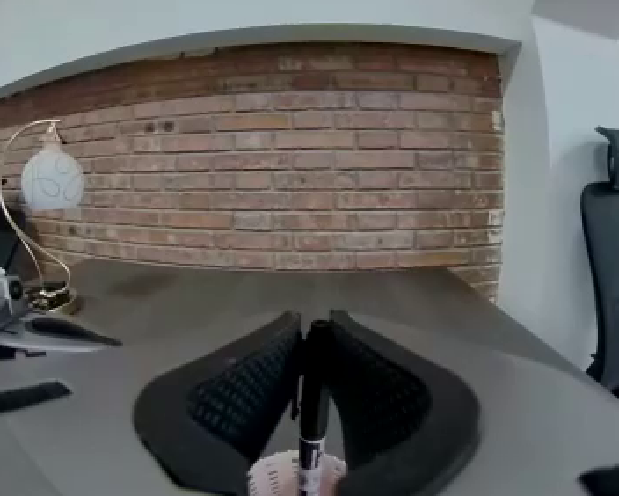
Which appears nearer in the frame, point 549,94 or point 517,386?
point 517,386

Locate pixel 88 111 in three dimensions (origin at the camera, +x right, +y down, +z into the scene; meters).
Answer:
(-0.838, -0.455, 0.737)

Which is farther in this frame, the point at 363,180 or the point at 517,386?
the point at 363,180

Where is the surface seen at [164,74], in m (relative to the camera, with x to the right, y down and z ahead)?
(-0.496, -0.546, 0.693)

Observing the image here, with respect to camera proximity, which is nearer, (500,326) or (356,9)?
(500,326)

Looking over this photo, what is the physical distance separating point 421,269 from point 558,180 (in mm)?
458

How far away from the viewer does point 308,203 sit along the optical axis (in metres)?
0.77

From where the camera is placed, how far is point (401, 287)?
67.0 centimetres

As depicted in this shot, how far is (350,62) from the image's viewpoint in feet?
2.14

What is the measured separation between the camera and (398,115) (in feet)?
2.25

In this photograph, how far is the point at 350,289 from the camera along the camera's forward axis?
0.69 metres

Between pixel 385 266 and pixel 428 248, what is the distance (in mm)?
140

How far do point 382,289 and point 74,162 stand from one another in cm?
76.3

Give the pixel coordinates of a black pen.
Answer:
(308,451)

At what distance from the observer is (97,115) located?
739 mm

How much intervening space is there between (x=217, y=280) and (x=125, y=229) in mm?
414

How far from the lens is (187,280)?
734 mm

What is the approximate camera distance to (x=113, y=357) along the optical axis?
1.297 ft
